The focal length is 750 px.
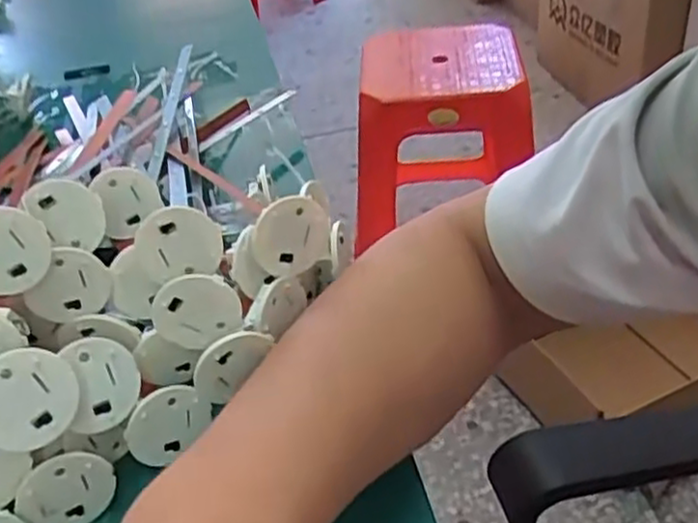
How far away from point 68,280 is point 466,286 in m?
0.179

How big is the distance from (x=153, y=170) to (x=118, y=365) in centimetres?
18.4

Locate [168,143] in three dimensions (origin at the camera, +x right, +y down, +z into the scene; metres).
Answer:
(-0.115, -0.075, 0.475)

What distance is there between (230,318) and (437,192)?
1318mm

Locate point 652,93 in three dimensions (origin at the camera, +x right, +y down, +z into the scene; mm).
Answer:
(120, -67, 297)

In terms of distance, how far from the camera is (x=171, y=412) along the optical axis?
1.076ft

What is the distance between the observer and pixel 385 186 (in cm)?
122.1

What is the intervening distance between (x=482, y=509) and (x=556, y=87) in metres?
1.096

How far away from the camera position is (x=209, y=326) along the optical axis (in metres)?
0.337

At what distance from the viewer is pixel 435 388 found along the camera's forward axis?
311 mm

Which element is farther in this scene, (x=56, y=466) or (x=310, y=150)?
(x=310, y=150)

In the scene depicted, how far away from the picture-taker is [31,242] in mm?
318

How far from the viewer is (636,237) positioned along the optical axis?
29.3 cm

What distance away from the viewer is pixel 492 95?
3.797 feet

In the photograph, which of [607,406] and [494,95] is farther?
[494,95]

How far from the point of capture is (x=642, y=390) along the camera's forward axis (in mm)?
1044

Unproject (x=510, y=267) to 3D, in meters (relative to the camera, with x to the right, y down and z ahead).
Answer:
(0.068, 0.003, 0.316)

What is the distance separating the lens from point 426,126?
1.156m

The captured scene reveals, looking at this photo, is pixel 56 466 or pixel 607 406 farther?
pixel 607 406

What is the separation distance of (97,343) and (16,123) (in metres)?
0.333

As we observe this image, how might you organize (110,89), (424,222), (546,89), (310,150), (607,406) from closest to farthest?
1. (424,222)
2. (110,89)
3. (607,406)
4. (310,150)
5. (546,89)

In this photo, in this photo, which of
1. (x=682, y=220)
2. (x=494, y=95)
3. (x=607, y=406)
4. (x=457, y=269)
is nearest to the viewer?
(x=682, y=220)

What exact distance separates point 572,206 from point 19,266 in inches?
9.27
